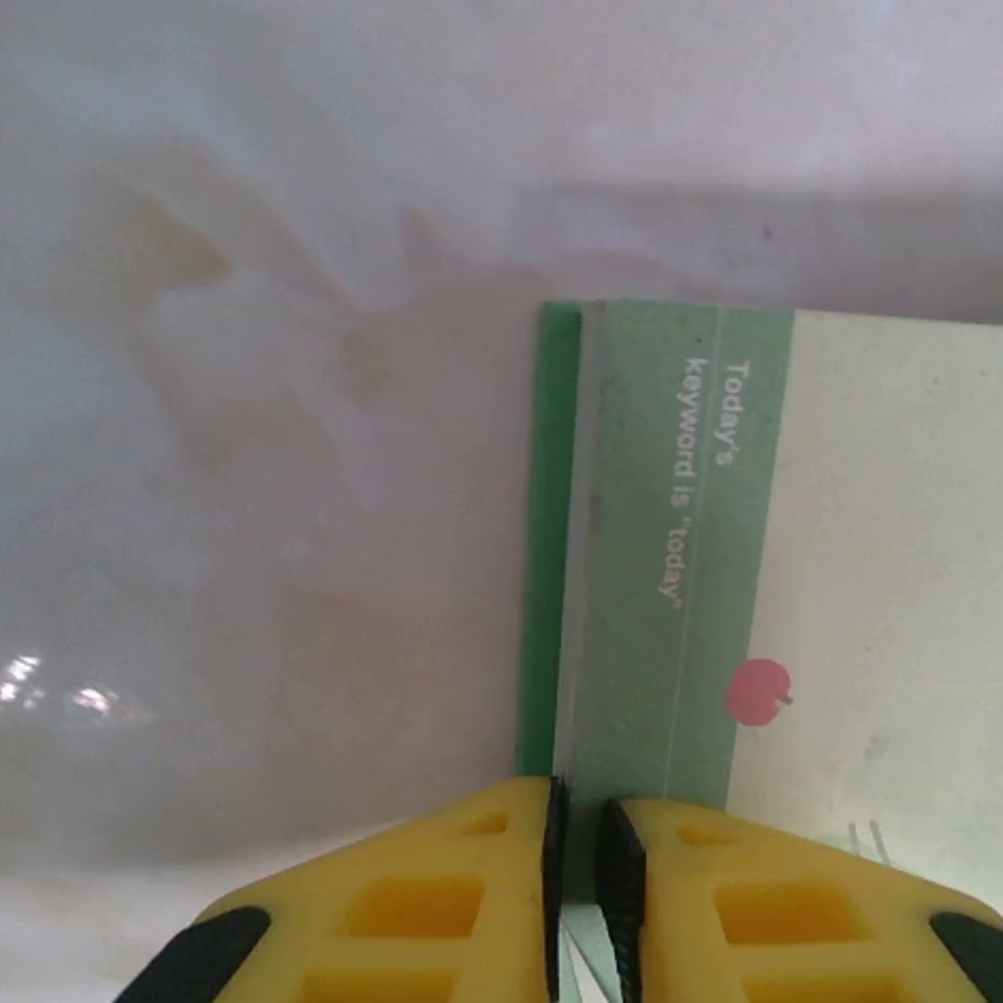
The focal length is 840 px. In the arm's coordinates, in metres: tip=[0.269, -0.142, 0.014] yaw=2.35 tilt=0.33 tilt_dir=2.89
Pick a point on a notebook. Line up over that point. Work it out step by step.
Notebook: at (950, 596)
Where the gripper would land: (601, 825)
Error right in the image ≈ 0.033 m
Error up in the image ≈ 0.028 m
Image right, in the arm's axes = (cos(yaw), sin(yaw)) = (cos(2.35), sin(2.35)) = (-0.703, 0.711)
Image up, in the arm's axes = (-sin(yaw), cos(yaw)) = (-0.711, -0.703)
Move = error right · image right + error up · image up = 0.033 · (-0.703, 0.711) + 0.028 · (-0.711, -0.703) = (-0.043, 0.004) m
Target = tip + move = (0.269, -0.142) + (-0.043, 0.004) = (0.226, -0.138) m
Distance to move = √((-0.043)² + 0.004²) = 0.043 m
Lined up to begin with (within 0.02 m)? 0.043 ≥ 0.02, so no
